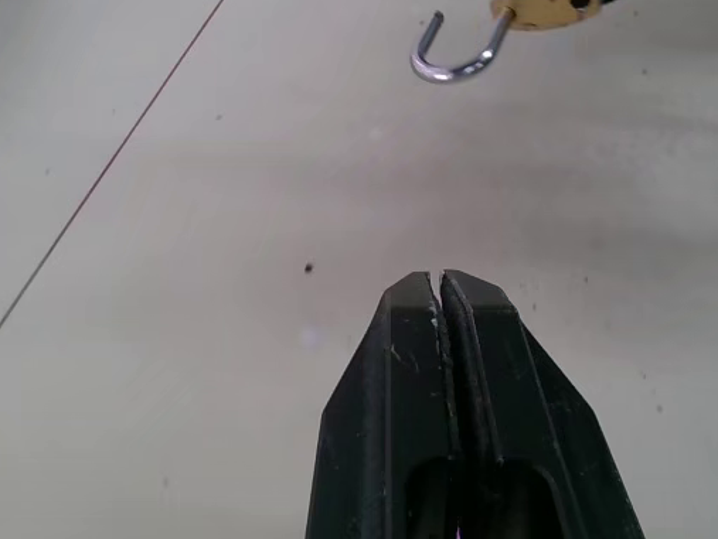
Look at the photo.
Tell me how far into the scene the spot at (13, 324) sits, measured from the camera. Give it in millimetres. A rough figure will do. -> Roughly 178 mm from the viewpoint.
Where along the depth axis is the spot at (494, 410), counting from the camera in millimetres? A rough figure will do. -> Roughly 62 mm from the viewpoint.
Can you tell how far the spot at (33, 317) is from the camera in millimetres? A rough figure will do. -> 179 mm.
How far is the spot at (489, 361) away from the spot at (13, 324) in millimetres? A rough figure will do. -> It's about 166 mm.
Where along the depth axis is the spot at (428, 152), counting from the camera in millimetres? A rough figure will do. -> Depth: 208 mm.
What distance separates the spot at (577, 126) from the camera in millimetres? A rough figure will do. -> Around 211 mm.
